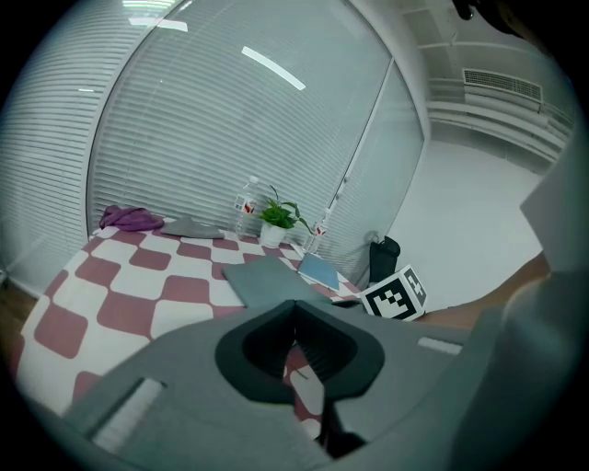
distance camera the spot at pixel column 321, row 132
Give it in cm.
56.7 centimeters
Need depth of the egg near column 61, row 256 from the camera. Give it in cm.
egg not visible
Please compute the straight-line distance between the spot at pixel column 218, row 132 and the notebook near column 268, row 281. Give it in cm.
50.4 centimeters
